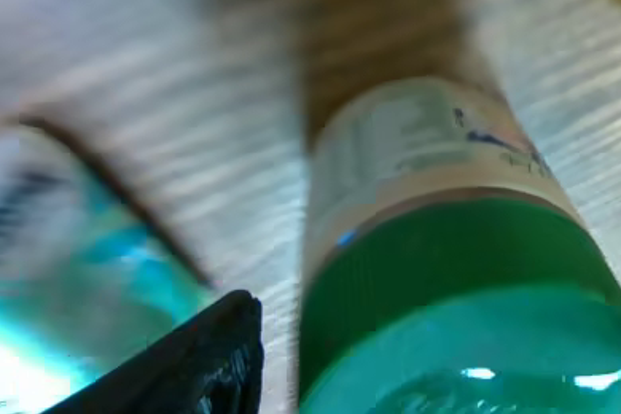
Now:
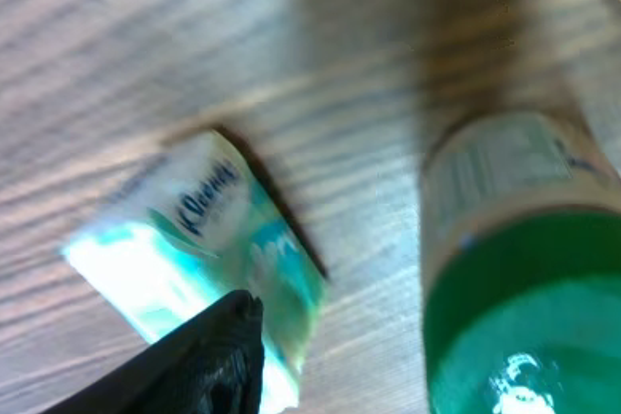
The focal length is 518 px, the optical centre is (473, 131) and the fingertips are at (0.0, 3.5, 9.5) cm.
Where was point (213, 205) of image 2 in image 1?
[22, 222]
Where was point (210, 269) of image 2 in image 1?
[13, 307]
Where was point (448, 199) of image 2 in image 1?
[325, 189]
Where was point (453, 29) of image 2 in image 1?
out of view
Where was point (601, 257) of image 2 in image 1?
[506, 256]
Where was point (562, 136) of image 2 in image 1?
[466, 104]
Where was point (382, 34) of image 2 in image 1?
out of view
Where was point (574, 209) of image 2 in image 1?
[471, 195]
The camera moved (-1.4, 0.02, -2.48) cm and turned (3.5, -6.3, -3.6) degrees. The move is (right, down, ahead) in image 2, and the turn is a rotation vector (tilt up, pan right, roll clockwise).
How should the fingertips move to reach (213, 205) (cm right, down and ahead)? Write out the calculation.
In image 1: (22, 222)
Lens distortion: small
Without the rotation = (22, 222) rotated by (-3.5, 6.3, 3.6) degrees = (105, 221)
Disparity in x = 105 - 213 = -108 px
Pixels from centre = 105 - 473 = -368 px
Depth = (focal length * move right - pixels from centre * move ahead) / disparity = (518 * (-1.4) - (-368) * (-2.48)) / (-108) = (-725.2 - 912.64) / (-108) = -1637.84 / (-108) = 15.2 cm
Right of the camera = (x - centre x) * depth / focal length = (213 - 473) * 15.2 / 518 = -7.6 cm
Down from the camera = (y - centre y) * depth / focal length = (205 - 131) * 15.2 / 518 = 2.2 cm
Offset = (right, down, depth) - fingertips = (-7.6, 2.2, 15.2) - (0.0, 3.5, 9.5) = (-7.6, -1.3, 5.7) cm
If I closed now, would that point be between the fingertips? no
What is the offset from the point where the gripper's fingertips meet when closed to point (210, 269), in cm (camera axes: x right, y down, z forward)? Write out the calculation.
In image 1: (13, 307)
Lens distortion: small
Without the rotation = (13, 307) rotated by (-3.5, 6.3, 3.6) degrees = (88, 300)
Disparity in x = 88 - 210 = -122 px
Pixels from centre = 88 - 473 = -385 px
Depth = (focal length * move right - pixels from centre * move ahead) / disparity = (518 * (-1.4) - (-385) * (-2.48)) / (-122) = (-725.2 - 954.8) / (-122) = -1680 / (-122) = 13.8 cm
Right of the camera = (x - centre x) * depth / focal length = (210 - 473) * 13.8 / 518 = -7.0 cm
Down from the camera = (y - centre y) * depth / focal length = (269 - 131) * 13.8 / 518 = 3.7 cm
Offset = (right, down, depth) - fingertips = (-7.0, 3.7, 13.8) - (0.0, 3.5, 9.5) = (-7.0, 0.2, 4.3) cm
If I closed now, would that point be between the fingertips? no
